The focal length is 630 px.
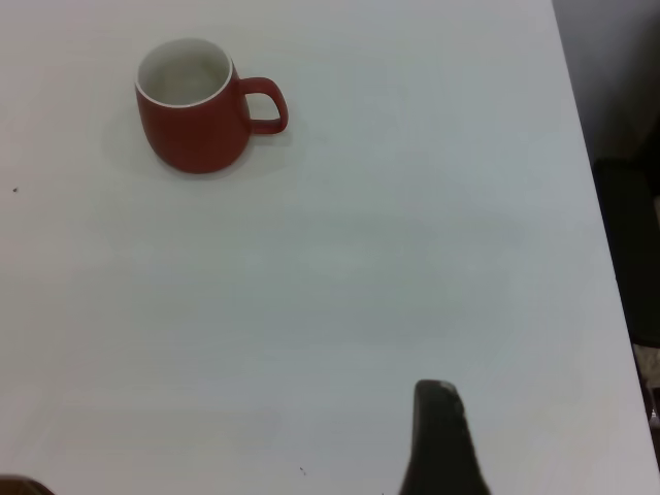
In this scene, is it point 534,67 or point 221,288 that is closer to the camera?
point 221,288

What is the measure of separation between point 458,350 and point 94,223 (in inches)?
12.69

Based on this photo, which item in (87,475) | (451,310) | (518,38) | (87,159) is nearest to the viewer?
(87,475)

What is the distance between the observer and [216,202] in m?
0.552

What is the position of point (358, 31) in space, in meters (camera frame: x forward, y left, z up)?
(0.649, -0.035, 0.228)

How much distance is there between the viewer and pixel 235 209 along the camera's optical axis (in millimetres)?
549

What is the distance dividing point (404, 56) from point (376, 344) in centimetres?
30.7

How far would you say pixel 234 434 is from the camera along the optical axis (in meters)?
0.460

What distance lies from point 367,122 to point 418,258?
15.0cm

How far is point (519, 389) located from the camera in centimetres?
47.7

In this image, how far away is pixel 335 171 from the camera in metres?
0.568

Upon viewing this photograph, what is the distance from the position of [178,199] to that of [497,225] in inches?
10.97

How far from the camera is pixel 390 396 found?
1.555 feet

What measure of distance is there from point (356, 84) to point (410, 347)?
0.272 metres

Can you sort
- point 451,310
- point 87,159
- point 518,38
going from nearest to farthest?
point 451,310
point 87,159
point 518,38

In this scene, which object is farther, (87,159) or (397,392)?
(87,159)

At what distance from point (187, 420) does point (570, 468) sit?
279mm

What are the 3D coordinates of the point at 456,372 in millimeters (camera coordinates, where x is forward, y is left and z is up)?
(483, -101, -92)

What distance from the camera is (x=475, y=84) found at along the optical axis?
0.616 metres

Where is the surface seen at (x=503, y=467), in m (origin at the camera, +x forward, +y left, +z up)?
(0.451, -0.128, -0.153)

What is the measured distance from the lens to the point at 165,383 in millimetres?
478

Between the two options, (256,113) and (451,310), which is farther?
(256,113)

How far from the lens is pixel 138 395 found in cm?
47.4
